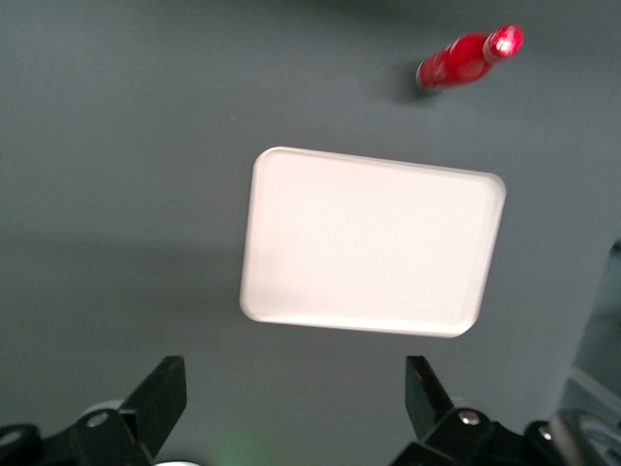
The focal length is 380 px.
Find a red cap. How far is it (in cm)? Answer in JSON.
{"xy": [506, 41], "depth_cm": 34.9}
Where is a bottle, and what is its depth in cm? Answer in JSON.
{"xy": [469, 58], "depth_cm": 39.3}
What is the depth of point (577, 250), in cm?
61.4
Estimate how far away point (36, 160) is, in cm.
49.5
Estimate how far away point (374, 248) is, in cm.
57.2
